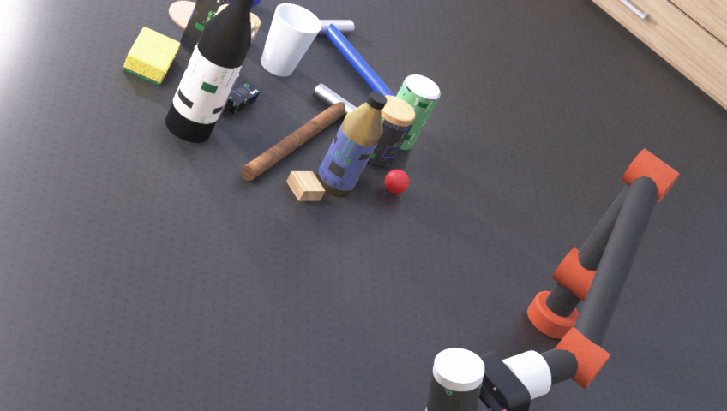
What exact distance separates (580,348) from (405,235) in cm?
44.1

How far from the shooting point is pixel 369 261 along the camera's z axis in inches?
90.64

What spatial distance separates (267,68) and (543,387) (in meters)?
0.87

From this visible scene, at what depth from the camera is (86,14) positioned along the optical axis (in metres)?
2.50

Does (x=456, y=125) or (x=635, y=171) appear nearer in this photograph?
(x=635, y=171)

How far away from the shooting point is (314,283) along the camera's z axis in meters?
2.20

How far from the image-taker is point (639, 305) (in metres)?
2.53

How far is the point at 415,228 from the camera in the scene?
2.42 meters

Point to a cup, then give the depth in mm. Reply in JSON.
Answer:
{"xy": [289, 38], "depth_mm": 2556}

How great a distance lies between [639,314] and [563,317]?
221 mm

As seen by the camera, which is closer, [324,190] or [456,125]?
[324,190]

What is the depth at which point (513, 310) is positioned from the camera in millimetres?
2362

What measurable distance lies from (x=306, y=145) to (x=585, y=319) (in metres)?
0.62

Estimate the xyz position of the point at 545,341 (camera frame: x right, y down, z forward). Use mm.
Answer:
(286, 213, 2334)

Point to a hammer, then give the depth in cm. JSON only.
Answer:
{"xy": [302, 133], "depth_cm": 245.4}

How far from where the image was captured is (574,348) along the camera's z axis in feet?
6.74

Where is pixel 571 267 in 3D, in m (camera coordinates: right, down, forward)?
(0.320, 0.096, 2.293)

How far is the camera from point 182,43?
8.382 feet

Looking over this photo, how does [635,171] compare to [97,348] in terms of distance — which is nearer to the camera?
[97,348]
